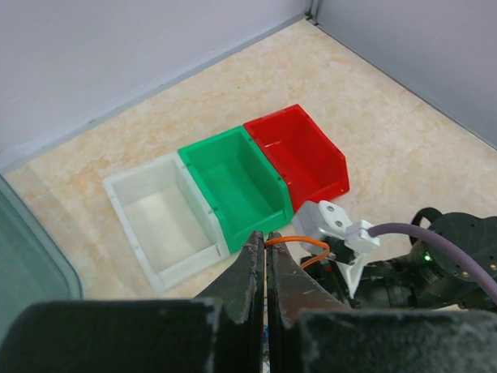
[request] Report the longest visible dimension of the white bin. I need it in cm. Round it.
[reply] 18 cm
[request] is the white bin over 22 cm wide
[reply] no
